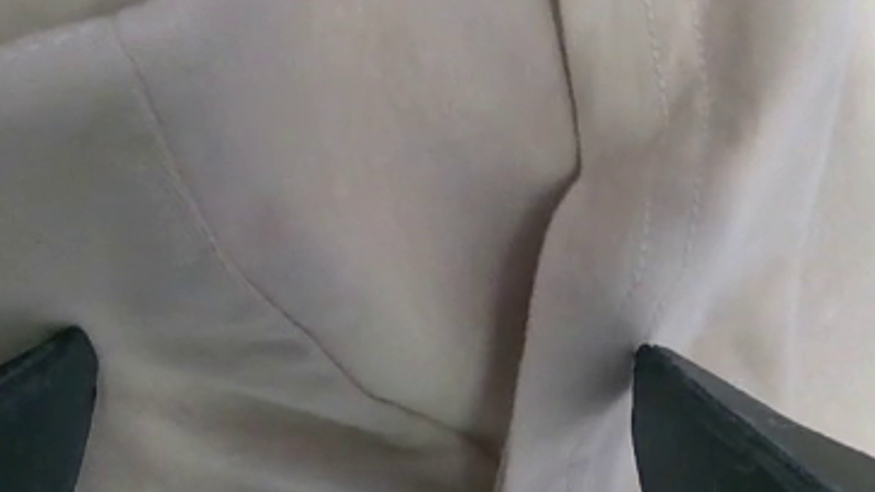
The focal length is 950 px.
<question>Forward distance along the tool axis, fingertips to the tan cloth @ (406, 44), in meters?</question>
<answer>about 0.037m</answer>
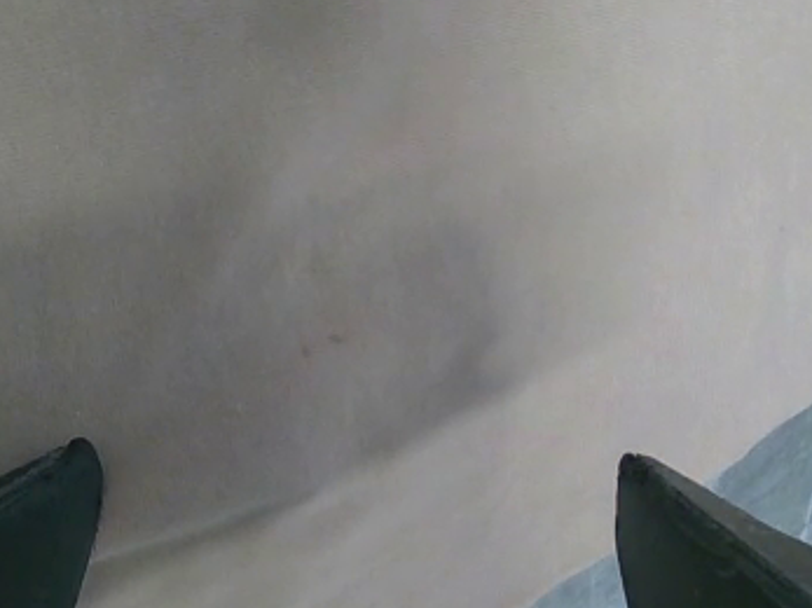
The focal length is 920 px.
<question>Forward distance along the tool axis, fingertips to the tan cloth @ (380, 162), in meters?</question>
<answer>about 0.052m</answer>
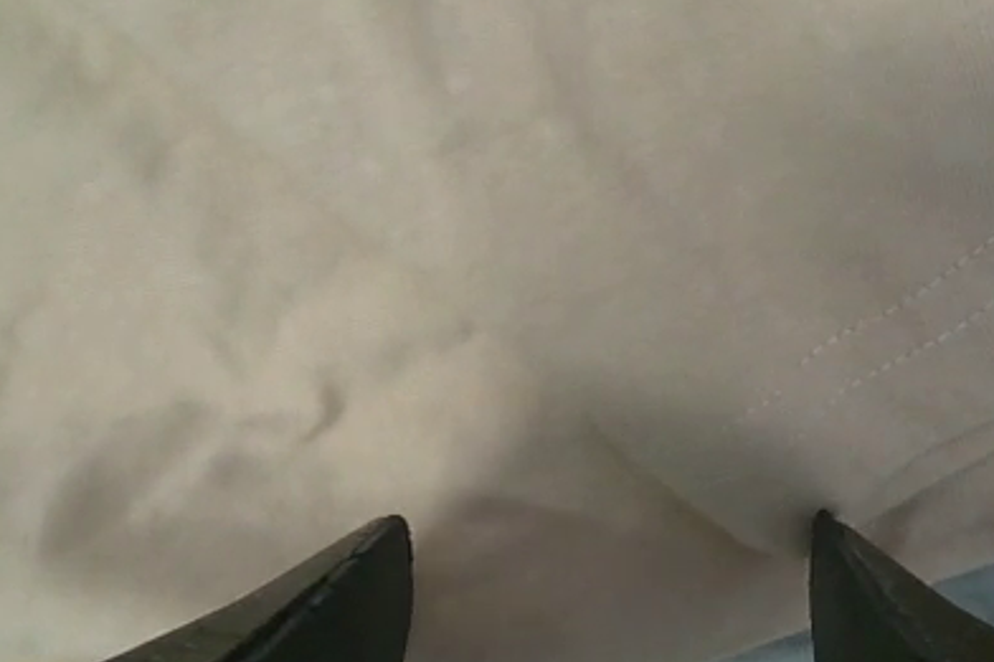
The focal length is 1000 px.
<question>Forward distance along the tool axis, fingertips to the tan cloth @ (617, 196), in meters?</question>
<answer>about 0.035m</answer>
